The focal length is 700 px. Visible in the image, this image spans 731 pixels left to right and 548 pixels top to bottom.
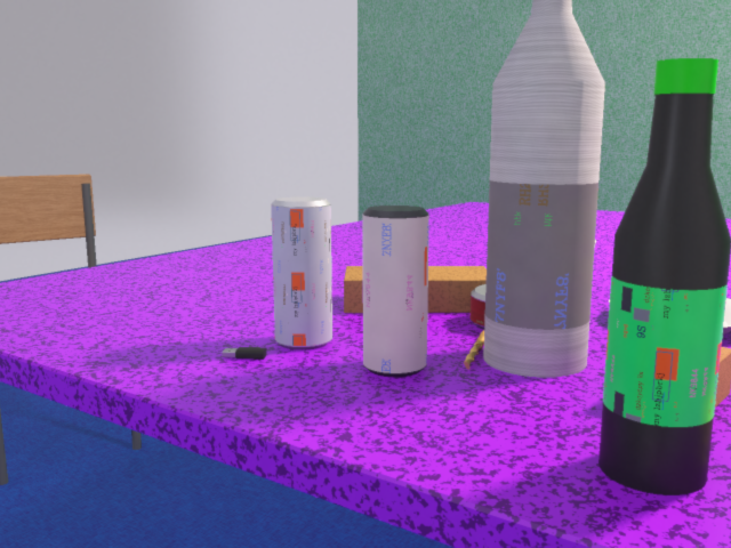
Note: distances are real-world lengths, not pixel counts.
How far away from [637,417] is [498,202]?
0.757ft

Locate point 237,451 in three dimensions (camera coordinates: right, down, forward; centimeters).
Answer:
(-8.6, 11.9, 47.0)

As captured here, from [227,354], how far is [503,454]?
277 mm

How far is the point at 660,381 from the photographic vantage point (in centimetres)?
36.3

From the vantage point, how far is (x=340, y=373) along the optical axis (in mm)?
570

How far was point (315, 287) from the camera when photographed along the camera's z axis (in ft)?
2.04

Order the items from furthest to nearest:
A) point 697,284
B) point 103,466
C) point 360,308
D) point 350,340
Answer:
point 103,466
point 360,308
point 350,340
point 697,284

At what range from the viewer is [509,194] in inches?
21.38

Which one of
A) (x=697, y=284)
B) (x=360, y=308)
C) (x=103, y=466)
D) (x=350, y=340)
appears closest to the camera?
(x=697, y=284)

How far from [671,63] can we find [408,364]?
30.0cm

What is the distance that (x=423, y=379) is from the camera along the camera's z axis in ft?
1.82

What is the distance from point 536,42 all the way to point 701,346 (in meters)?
0.28

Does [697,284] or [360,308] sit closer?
[697,284]

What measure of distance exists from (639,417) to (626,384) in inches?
0.74

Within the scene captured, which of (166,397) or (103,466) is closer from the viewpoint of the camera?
(166,397)

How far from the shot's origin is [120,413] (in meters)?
0.54

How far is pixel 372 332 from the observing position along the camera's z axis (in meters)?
0.56

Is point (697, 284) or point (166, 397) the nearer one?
point (697, 284)

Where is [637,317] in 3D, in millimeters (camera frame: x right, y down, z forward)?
(145, 23, 365)

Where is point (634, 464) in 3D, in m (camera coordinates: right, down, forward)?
(0.148, 0.105, 0.378)

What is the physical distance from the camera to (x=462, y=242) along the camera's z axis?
124.4cm

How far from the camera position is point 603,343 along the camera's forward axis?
647 millimetres

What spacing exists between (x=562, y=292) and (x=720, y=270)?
0.637ft
